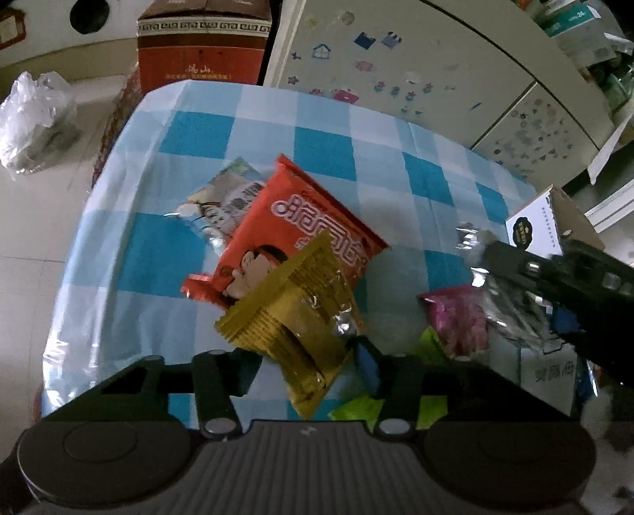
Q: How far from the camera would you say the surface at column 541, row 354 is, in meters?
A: Estimated at 0.199 m.
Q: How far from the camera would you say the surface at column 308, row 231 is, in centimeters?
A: It's roughly 16.3 cm from the lens.
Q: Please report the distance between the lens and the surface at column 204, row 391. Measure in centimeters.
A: About 7.4 cm from the camera.
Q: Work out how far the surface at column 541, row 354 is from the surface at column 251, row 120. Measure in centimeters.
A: It's about 33.9 cm.
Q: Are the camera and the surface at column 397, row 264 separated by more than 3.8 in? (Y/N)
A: Y
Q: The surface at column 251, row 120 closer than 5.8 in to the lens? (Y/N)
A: N
